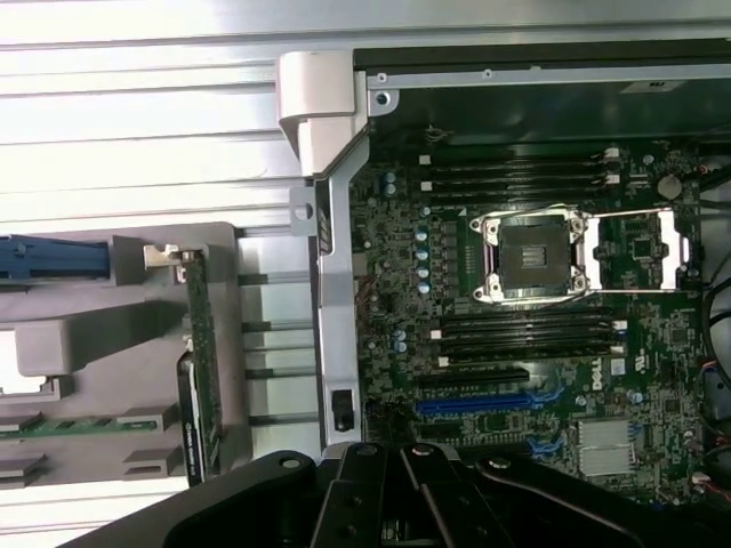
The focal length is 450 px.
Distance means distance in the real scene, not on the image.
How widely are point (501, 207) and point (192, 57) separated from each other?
281mm

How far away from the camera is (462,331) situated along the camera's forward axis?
0.360 m

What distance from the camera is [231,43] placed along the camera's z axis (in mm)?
368

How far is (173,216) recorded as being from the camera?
0.373m

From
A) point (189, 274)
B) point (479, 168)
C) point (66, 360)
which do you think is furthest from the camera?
point (479, 168)

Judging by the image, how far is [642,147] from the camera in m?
0.363

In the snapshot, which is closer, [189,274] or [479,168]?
[189,274]

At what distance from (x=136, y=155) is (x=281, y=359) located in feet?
0.680

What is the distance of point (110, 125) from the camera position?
0.368m

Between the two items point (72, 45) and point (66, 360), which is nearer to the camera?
point (66, 360)

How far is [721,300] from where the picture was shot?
38.1cm

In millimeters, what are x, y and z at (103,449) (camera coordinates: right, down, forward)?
(-218, 142, 371)

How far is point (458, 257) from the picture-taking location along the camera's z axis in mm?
361

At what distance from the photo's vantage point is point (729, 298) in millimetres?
382

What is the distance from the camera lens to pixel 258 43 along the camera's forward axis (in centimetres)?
36.8

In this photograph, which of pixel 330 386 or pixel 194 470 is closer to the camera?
pixel 330 386

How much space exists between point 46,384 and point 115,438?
7.0cm

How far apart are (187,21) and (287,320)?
260 mm

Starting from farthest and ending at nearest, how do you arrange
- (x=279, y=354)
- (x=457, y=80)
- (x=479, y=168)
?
(x=279, y=354) → (x=479, y=168) → (x=457, y=80)

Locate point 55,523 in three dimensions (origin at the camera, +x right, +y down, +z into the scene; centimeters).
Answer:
(-26.3, 20.8, 37.9)

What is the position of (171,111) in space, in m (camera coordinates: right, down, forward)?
(-0.159, -0.139, 0.369)

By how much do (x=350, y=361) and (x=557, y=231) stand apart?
9.21 inches

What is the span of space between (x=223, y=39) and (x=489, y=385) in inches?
14.10
